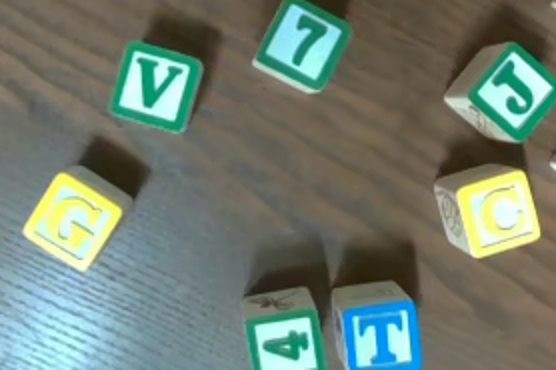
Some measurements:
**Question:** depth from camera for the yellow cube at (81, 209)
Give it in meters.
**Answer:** 0.257m or so.

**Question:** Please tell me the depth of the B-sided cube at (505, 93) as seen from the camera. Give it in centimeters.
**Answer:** 26.0cm from the camera.

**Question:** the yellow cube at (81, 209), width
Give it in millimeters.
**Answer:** I'd estimate 30mm.

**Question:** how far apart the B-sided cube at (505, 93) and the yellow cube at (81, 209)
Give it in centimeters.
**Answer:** I'd say 17.5cm.

